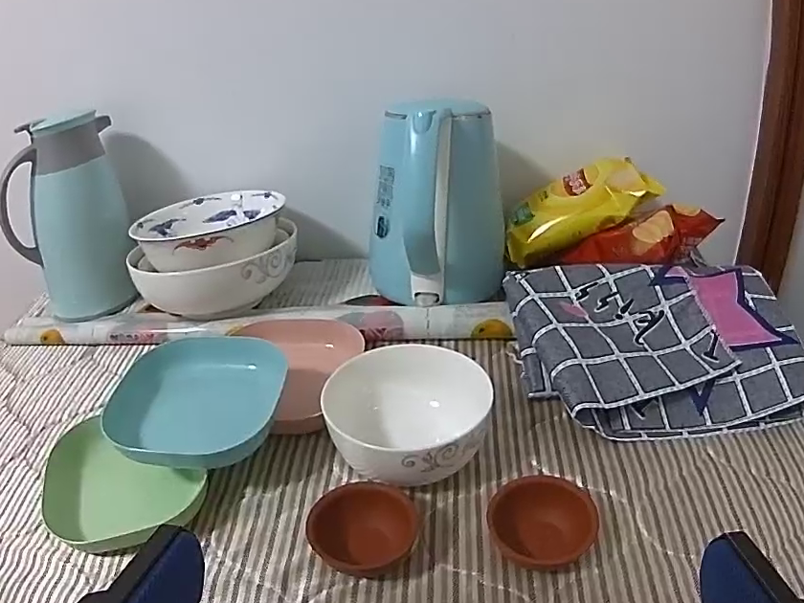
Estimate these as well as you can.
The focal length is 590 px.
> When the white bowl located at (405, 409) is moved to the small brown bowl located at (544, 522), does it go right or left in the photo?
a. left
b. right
b. right
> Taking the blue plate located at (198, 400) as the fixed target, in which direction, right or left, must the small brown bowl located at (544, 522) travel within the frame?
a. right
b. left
b. left
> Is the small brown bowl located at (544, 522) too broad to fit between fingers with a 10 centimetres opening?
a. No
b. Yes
a. No
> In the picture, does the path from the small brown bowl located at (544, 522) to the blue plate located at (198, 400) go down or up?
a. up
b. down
a. up
